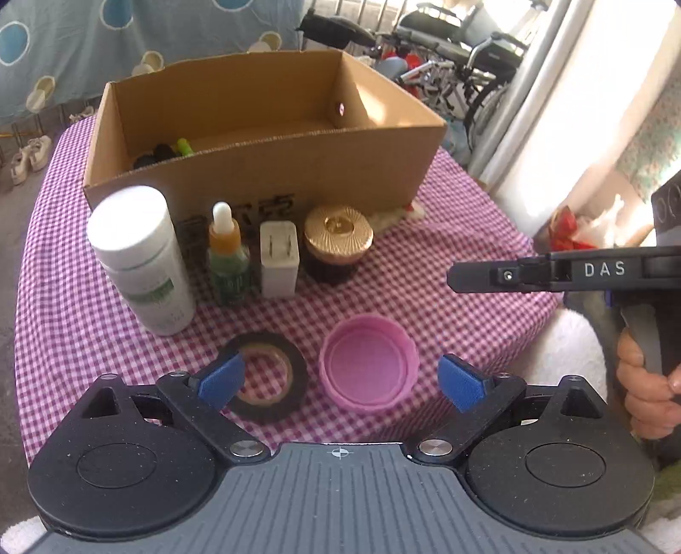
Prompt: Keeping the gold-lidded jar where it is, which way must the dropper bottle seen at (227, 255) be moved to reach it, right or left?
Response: right

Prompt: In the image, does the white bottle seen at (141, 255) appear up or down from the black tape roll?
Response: up

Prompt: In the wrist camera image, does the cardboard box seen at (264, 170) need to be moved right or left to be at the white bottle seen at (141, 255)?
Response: left

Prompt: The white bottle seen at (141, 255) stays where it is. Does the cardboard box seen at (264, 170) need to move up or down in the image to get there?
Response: down

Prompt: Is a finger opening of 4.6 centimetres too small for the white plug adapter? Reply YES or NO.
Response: NO

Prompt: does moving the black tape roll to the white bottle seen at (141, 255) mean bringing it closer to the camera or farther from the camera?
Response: closer

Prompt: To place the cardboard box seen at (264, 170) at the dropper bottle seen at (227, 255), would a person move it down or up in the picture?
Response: down

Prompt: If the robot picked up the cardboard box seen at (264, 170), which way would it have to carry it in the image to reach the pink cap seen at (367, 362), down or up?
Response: down

